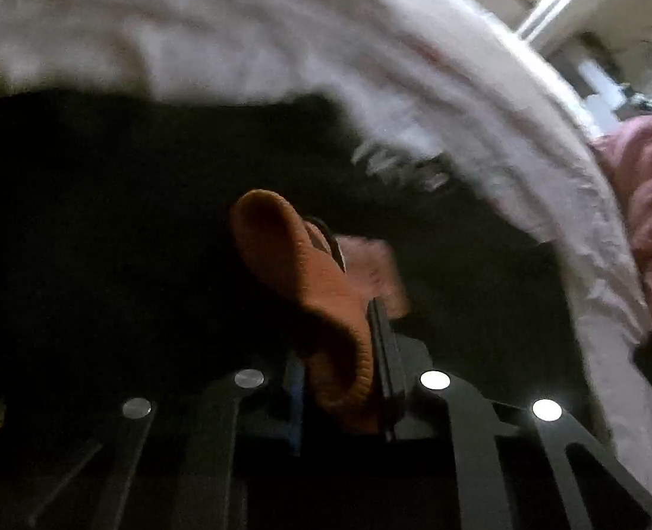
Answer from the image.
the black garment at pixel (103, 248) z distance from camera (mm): 135
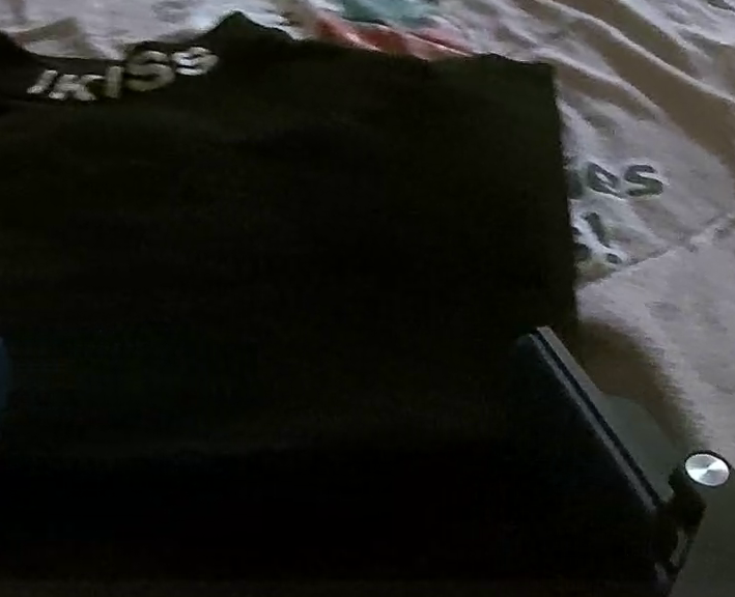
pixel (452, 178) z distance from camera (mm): 229
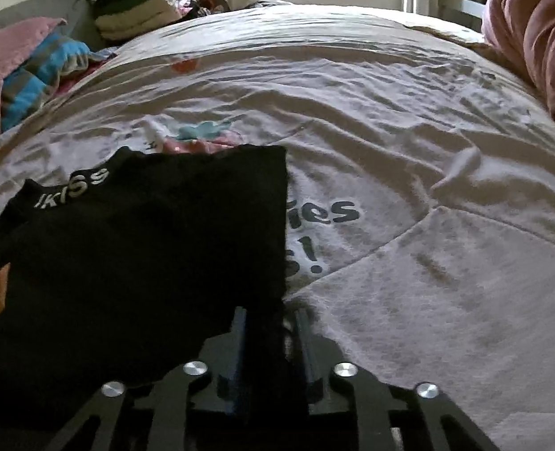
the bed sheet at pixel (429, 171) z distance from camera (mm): 173
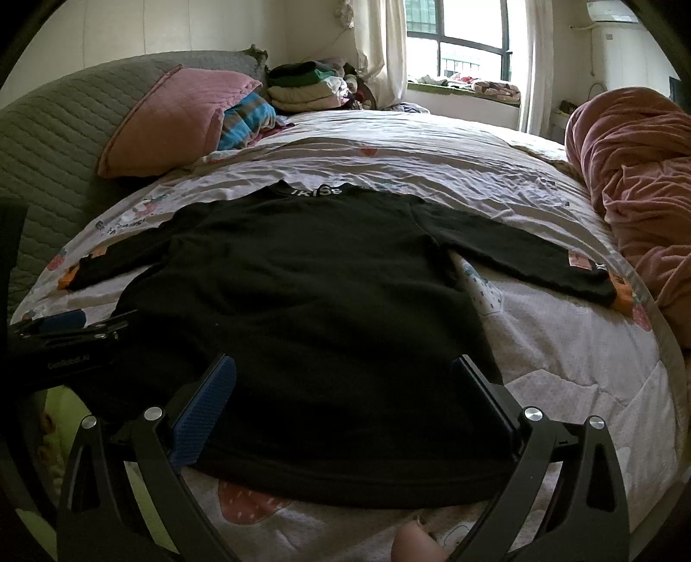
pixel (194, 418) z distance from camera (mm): 71
